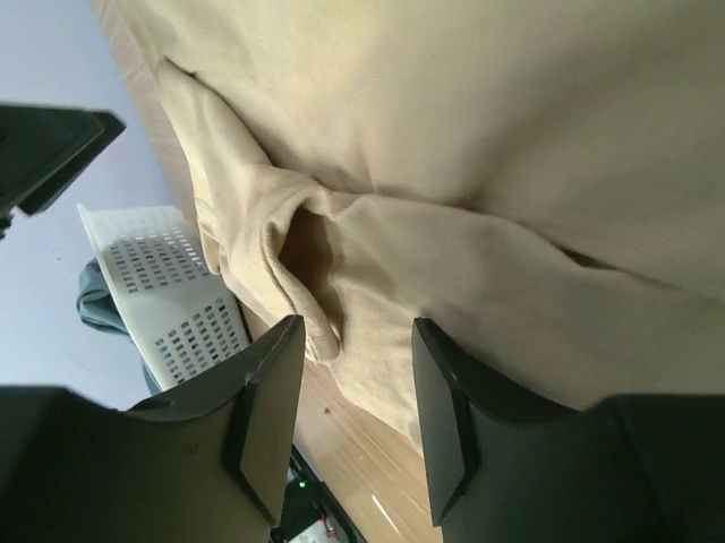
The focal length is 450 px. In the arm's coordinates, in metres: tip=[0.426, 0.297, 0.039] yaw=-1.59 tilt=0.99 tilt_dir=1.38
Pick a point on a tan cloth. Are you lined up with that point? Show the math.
Tan cloth: at (454, 141)
Spot straight below the gripper: (380, 312)
Offset right in the image ≈ 0.021 m
Offset up in the image ≈ 0.071 m
Image right, in the arm's axes = (cos(yaw), sin(yaw)) = (cos(-1.59), sin(-1.59)) = (-0.019, -1.000)
Image up, in the arm's axes = (-sin(yaw), cos(yaw)) = (1.000, -0.019)
Move = offset right × image right + offset up × image up = 0.021 × (-0.019, -1.000) + 0.071 × (1.000, -0.019) = (0.071, -0.022) m
Goal = tip + move = (0.426, 0.297) + (0.071, -0.022) = (0.497, 0.275) m
Distance to move = √(0.071² + (-0.022)²) = 0.074 m
Lined up (within 0.02 m)? 0.074 ≥ 0.02, so no
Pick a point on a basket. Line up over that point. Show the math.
Basket: at (177, 310)
Spot straight below the gripper: (380, 312)
Offset right in the image ≈ -0.256 m
Offset up in the image ≈ -0.200 m
Image right, in the arm's axes = (cos(yaw), sin(yaw)) = (cos(-1.59), sin(-1.59)) = (-0.019, -1.000)
Image up, in the arm's axes = (-sin(yaw), cos(yaw)) = (1.000, -0.019)
Move = offset right × image right + offset up × image up = -0.256 × (-0.019, -1.000) + (-0.200) × (1.000, -0.019) = (-0.195, 0.260) m
Goal = tip + move = (0.426, 0.297) + (-0.195, 0.260) = (0.231, 0.557) m
Distance to move = √((-0.195)² + 0.260²) = 0.325 m
Lined up already (within 0.02 m)? 0.325 ≥ 0.02, so no
